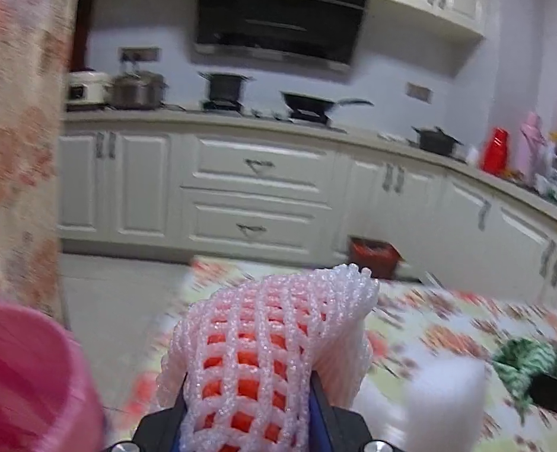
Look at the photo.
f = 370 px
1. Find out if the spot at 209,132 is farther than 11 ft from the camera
no
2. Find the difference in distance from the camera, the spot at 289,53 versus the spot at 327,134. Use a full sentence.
The front-to-back separation from the spot at 327,134 back to the spot at 289,53 is 1.0 ft.
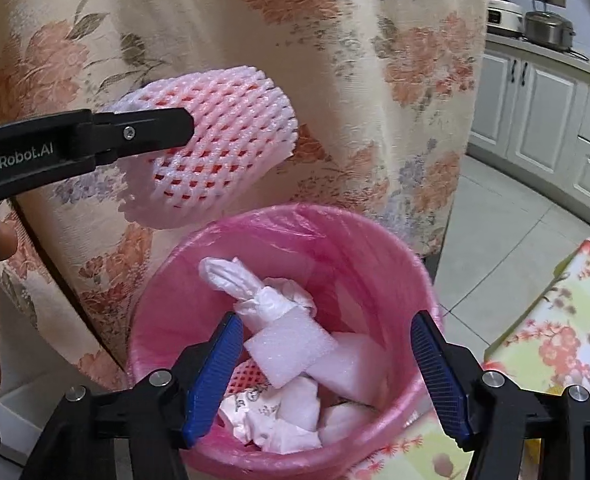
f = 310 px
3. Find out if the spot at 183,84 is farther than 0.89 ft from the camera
no
